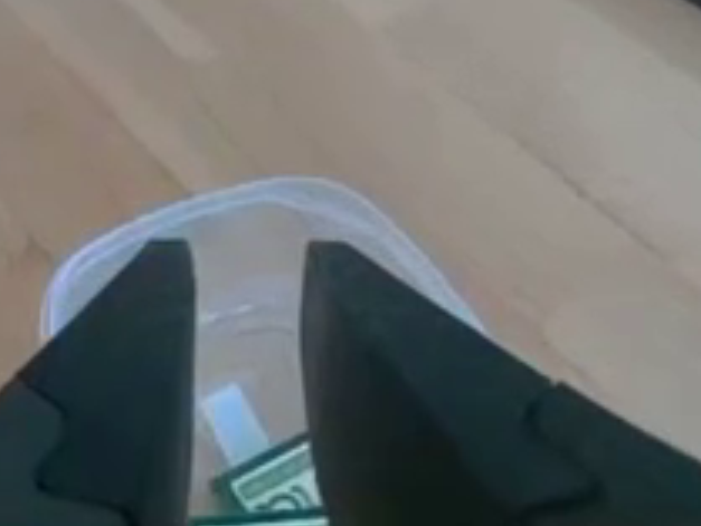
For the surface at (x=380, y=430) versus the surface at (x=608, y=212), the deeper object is the surface at (x=608, y=212).
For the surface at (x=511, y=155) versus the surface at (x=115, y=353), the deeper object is the surface at (x=511, y=155).
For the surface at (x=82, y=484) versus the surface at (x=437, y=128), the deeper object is the surface at (x=437, y=128).
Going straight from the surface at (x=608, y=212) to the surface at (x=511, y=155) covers 3 centimetres.
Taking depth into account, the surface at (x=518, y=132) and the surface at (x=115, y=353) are 30 centimetres apart.
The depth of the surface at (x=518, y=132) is 37 centimetres.
